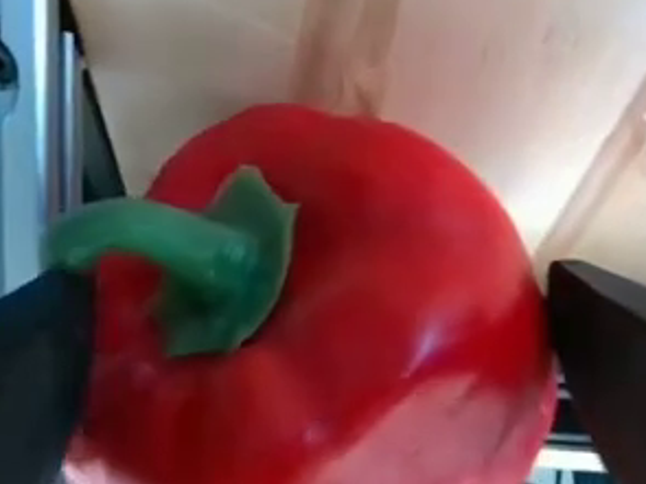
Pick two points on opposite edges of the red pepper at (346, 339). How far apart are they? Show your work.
True span ~ 6.0 cm
Edges: (96, 356), (544, 326)
Span in the image = sqrt((544 - 96)**2 + (356 - 326)**2) = 449 px
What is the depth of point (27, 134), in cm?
11.9
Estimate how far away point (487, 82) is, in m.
0.13
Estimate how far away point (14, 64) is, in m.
0.12
